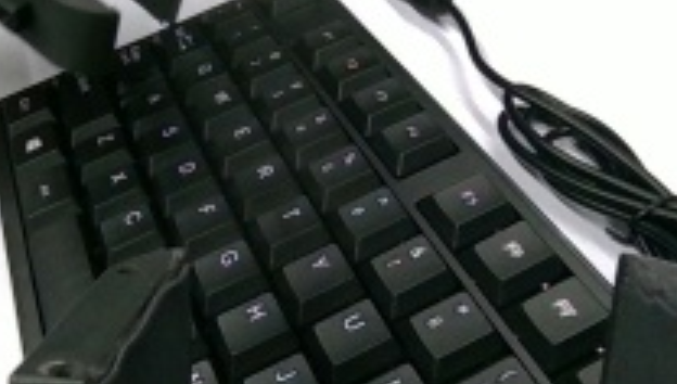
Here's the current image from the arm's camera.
**Question:** How much farther than the surface at (597, 105) is the surface at (411, 14) from the camera?
**Answer:** 5cm.

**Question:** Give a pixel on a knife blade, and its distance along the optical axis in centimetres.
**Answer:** Not in view.

**Question:** Less than 40cm between the lens and the surface at (476, 27)? Yes or no?
**Answer:** Yes.

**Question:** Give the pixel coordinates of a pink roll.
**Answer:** Not in view.

**Question:** At what distance from the camera does the keys at (421, 343) appear?
**Answer:** 15cm.

